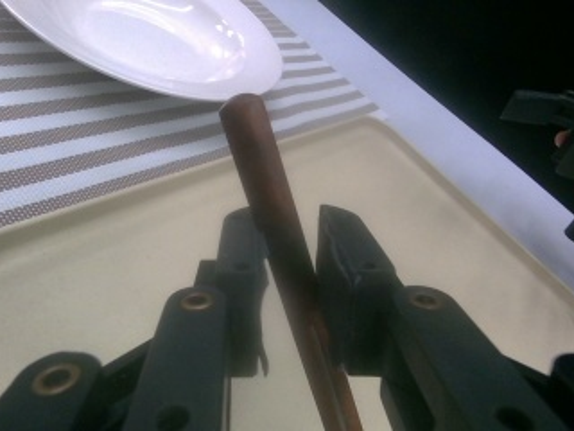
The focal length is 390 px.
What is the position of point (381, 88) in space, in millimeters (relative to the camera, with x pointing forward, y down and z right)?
(489, -155, 114)

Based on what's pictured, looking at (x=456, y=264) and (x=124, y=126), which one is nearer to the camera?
(x=124, y=126)

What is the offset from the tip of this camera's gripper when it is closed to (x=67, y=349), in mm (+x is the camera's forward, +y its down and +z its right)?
(29, 44, -84)

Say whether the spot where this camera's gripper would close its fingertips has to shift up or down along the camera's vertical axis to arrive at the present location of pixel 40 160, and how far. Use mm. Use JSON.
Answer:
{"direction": "up", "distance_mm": 36}

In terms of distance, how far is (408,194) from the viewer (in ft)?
1.139

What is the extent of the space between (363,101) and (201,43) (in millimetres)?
192

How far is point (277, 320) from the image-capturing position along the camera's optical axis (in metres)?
0.200

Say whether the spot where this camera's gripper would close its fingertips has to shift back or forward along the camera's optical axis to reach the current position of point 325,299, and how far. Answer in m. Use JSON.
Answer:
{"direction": "back", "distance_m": 0.022}

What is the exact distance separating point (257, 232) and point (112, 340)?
0.102 meters

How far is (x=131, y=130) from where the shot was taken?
9.32 inches

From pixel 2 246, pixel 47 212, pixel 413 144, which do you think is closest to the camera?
pixel 2 246

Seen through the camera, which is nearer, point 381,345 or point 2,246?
point 381,345

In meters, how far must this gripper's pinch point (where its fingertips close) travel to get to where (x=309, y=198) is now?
0.164

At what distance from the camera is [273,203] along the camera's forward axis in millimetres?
89

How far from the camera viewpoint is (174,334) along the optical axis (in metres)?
0.059

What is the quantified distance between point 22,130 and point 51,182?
0.127 feet

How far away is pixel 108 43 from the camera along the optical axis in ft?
0.884

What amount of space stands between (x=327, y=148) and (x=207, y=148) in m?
0.112

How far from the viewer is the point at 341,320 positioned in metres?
0.081

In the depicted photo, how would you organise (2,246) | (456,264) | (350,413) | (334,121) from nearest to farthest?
(350,413)
(2,246)
(456,264)
(334,121)

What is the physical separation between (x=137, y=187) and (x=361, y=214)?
16.6 centimetres

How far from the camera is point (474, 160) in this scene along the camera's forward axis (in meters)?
0.481

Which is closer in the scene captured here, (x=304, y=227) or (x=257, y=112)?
(x=257, y=112)

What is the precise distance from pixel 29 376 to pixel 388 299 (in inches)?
2.39

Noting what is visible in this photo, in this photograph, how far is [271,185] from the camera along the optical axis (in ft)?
0.288

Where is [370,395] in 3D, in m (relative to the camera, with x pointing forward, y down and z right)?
(0.200, 0.091, 0.042)

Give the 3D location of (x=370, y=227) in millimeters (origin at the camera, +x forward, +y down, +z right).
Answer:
(291, 8, 60)
